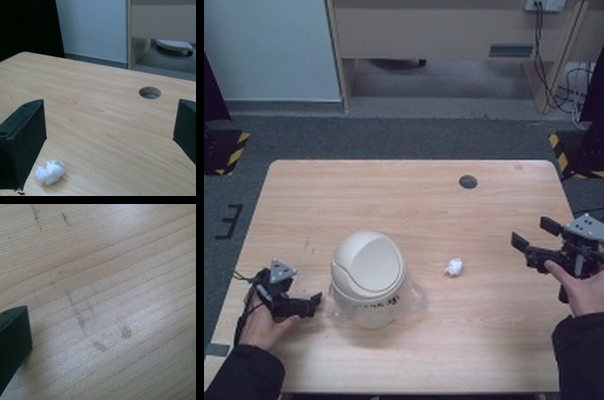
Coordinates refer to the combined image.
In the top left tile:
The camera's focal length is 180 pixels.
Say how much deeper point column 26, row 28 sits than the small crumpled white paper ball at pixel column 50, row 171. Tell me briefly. My estimate is 1402 mm.
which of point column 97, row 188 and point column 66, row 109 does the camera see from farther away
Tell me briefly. Point column 66, row 109 lies farther out.
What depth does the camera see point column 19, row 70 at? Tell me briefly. Depth: 574 mm.
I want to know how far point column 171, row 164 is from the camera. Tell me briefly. Around 263 mm.
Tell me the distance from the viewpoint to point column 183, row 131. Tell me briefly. It's roughly 90 mm from the lens.
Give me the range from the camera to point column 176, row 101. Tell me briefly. The camera is 377 mm from point column 176, row 101.
